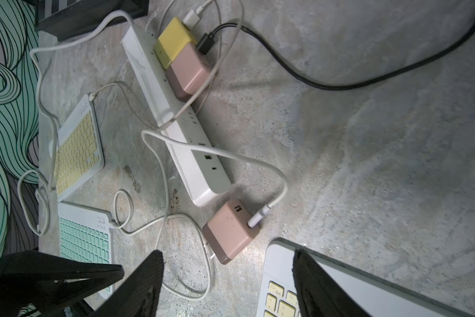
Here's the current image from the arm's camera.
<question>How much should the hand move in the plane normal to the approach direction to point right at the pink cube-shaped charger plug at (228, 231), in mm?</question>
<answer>right by 3 millimetres; down by 47 millimetres</answer>
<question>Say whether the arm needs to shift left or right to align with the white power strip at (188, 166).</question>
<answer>left</answer>
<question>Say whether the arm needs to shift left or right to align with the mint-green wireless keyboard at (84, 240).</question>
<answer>left</answer>
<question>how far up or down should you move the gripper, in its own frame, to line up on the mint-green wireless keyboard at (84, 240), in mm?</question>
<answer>down by 230 millimetres</answer>
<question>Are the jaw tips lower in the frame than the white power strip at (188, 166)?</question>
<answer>yes</answer>
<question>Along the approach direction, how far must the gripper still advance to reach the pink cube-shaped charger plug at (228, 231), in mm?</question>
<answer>60 millimetres</answer>
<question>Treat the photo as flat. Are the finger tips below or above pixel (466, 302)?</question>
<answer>above</answer>
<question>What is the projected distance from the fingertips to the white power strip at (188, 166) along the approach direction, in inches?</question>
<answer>3.4 inches</answer>
